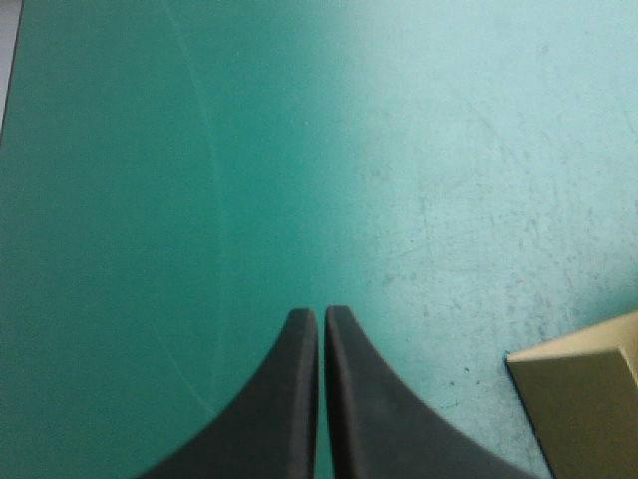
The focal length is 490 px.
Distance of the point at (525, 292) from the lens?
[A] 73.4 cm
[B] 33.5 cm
B
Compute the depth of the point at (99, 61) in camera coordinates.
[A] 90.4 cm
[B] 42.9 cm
B
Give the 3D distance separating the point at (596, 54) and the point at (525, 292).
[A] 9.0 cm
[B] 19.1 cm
B
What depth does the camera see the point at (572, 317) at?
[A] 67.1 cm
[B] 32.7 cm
B
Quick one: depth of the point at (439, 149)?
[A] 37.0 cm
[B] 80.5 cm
A
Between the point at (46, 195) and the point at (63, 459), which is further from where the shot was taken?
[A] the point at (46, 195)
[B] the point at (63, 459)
A
